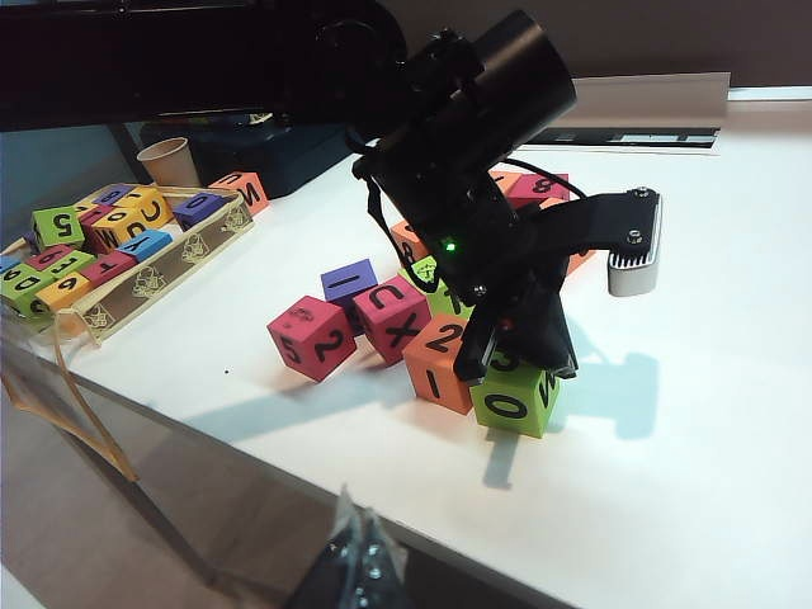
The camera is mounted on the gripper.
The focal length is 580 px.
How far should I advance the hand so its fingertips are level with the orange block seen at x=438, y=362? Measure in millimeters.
It's 277 mm.

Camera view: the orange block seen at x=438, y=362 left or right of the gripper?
It's right for the orange block seen at x=438, y=362.

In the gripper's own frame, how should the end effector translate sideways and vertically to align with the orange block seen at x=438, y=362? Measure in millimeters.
The gripper should go 22 mm right and 177 mm down.

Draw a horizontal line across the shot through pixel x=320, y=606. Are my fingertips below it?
No.

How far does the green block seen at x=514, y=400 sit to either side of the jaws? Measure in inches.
Roughly 2.9 in right.

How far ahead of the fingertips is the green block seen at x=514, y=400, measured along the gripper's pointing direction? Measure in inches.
Still 9.5 in.

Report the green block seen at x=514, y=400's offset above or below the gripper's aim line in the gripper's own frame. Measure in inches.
The TCP, moving up or down in the gripper frame to center on the green block seen at x=514, y=400, needs to go 7.1 in down.

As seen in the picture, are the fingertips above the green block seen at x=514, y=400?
No.

